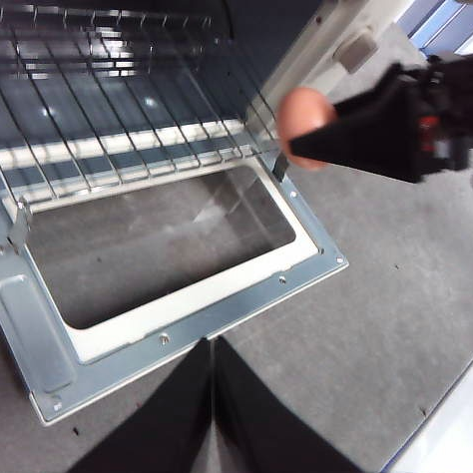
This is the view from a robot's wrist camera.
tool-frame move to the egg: 64 mm right, then 45 mm up, then 223 mm forward
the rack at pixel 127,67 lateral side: Left
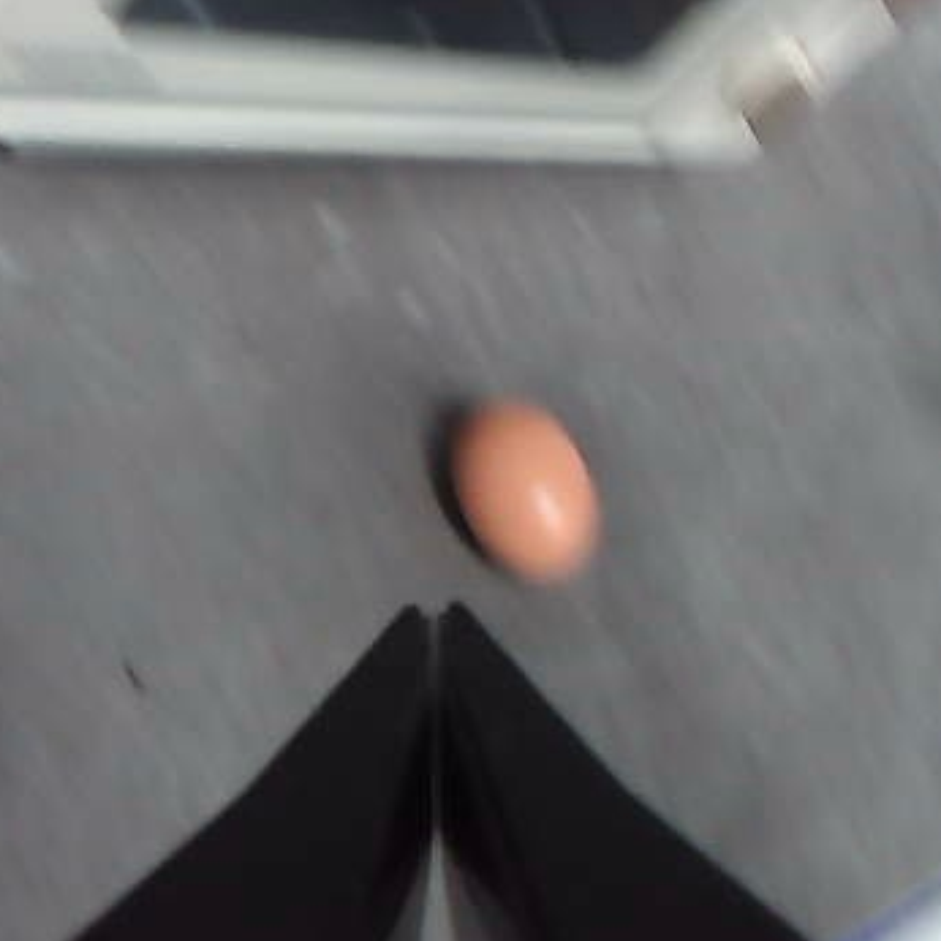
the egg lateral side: Right
